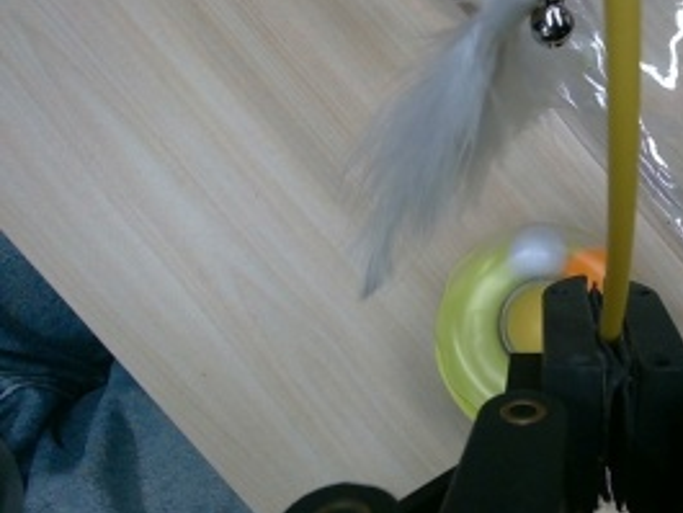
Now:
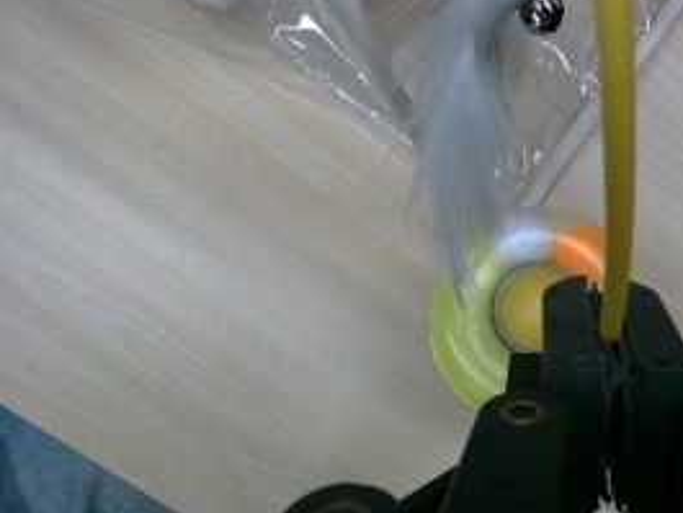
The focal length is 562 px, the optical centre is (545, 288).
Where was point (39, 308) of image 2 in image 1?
[229, 310]
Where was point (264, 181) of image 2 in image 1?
[498, 223]
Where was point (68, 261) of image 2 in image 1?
[271, 266]
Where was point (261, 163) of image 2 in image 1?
[500, 203]
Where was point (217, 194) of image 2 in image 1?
[445, 227]
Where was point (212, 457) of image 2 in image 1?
out of view
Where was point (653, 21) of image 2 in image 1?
out of view
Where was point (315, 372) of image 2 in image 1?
hidden
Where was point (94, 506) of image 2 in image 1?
out of view
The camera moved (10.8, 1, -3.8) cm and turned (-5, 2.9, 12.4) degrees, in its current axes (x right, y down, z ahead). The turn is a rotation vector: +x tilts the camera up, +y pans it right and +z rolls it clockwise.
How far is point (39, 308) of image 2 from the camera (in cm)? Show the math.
Same point in image 1: (229, 310)
Lens distortion: small
Without the rotation = (229, 310) rotated by (5, -2.9, -12.4) degrees = (200, 333)
Parallax in x = 200 - 39 = 161 px
Pixels from centre = 200 - 545 = -345 px
Depth = (focal length · move right - pixels from centre · move ahead) / parallax = (562 · 10.8 - (-345) · (-3.8)) / 161 = (6069.6 - 1311) / 161 = 4758.6 / 161 = 29.6 cm
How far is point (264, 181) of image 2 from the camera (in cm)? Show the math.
Same point in image 1: (498, 223)
Lens distortion: small
Without the rotation = (498, 223) rotated by (5, -2.9, -12.4) degrees = (450, 188)
Parallax in x = 450 - 264 = 186 px
Pixels from centre = 450 - 545 = -95 px
Depth = (focal length · move right - pixels from centre · move ahead) / parallax = (562 · 10.8 - (-95) · (-3.8)) / 186 = (6069.6 - 361) / 186 = 5708.6 / 186 = 30.7 cm
